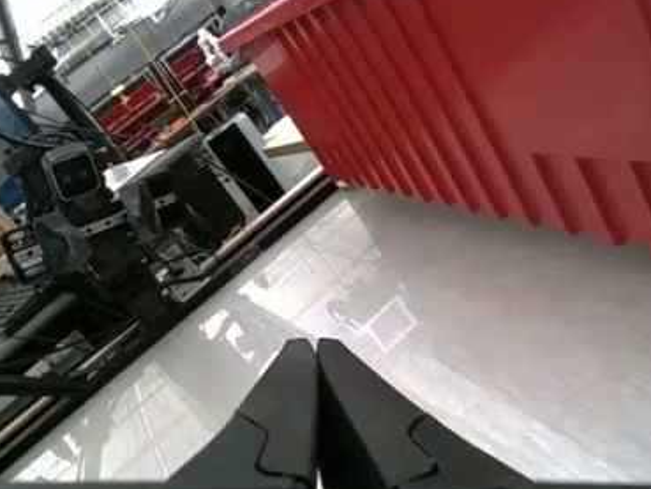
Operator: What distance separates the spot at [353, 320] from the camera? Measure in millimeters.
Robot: 472 mm
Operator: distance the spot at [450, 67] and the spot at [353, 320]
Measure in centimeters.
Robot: 21.0 cm
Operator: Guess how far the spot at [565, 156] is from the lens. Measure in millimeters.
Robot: 331 mm
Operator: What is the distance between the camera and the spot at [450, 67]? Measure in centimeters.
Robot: 35.6 cm
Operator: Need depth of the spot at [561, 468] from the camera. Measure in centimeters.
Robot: 25.5 cm
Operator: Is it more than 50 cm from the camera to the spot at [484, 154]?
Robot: nope
